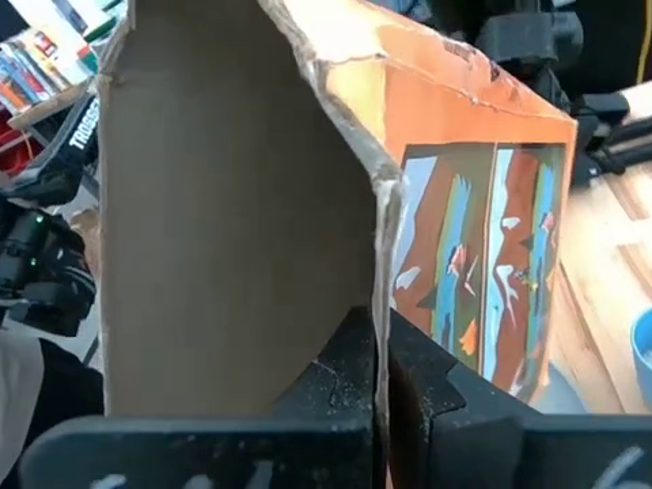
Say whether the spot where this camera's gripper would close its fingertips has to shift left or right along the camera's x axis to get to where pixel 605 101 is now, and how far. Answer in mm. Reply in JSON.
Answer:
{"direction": "right", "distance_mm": 203}

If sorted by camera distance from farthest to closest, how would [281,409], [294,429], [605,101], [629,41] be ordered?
[629,41] > [605,101] > [281,409] > [294,429]

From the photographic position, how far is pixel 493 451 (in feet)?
0.144

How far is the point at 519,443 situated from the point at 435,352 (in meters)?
0.039

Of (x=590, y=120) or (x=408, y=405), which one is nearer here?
(x=408, y=405)

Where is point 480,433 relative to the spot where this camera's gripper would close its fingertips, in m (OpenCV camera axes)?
(0.004, 0.001, -0.062)

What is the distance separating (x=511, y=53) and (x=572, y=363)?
1.087 feet

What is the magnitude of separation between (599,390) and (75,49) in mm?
2915

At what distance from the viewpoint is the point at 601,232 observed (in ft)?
1.812

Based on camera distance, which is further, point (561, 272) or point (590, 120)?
point (561, 272)

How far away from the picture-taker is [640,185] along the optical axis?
57.7cm

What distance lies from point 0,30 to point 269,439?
4495mm

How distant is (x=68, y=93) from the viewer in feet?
8.123

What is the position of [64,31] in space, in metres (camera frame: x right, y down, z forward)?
(-1.475, -1.201, 2.492)

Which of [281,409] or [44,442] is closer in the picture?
[44,442]

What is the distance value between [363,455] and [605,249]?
606mm

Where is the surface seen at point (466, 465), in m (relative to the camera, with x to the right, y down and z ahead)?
(0.017, 0.026, 0.051)

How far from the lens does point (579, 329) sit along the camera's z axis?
18.86 inches

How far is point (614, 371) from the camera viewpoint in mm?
434

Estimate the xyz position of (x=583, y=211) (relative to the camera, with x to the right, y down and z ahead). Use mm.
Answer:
(351, -45, 588)

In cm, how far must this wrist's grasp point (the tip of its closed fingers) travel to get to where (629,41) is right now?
128.2

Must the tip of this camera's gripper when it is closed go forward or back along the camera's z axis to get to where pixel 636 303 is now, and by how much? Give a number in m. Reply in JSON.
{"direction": "forward", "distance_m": 0.363}

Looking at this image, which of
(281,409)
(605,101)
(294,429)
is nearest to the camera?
(294,429)

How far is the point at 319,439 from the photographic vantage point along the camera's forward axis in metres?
0.034

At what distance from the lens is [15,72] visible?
2.453m

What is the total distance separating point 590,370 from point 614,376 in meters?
0.022

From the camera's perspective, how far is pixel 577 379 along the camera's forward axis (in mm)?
444
